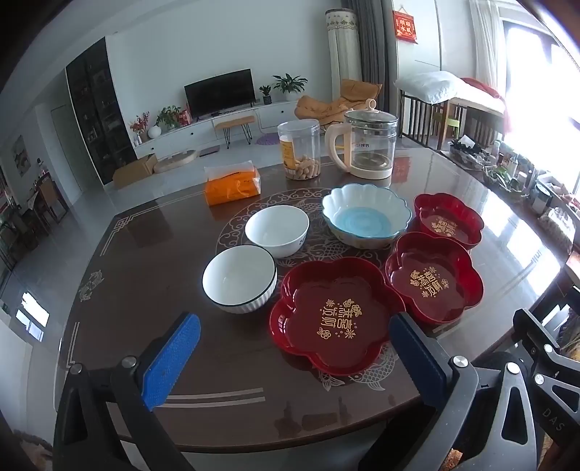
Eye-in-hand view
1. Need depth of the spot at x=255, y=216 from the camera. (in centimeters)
42
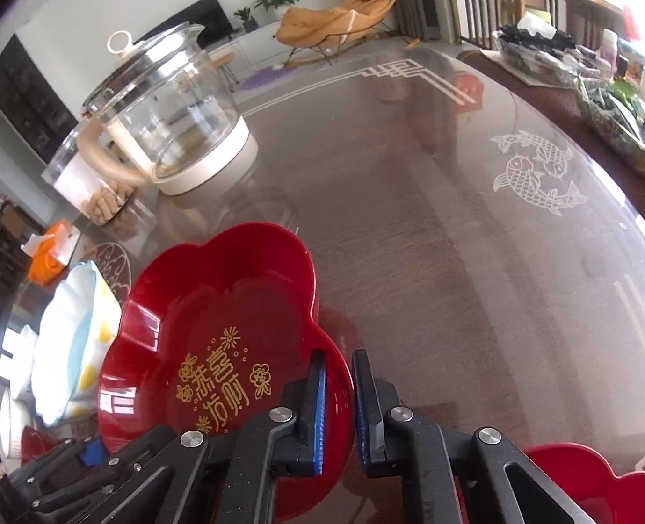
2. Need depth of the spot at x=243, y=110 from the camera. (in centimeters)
41
